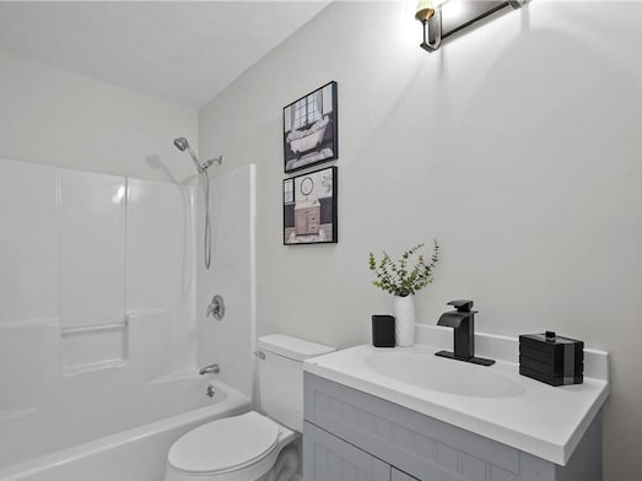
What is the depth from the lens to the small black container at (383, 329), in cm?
134.9
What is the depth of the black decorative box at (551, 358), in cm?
92.2
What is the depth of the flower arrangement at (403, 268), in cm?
135.4
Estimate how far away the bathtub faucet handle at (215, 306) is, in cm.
244.9
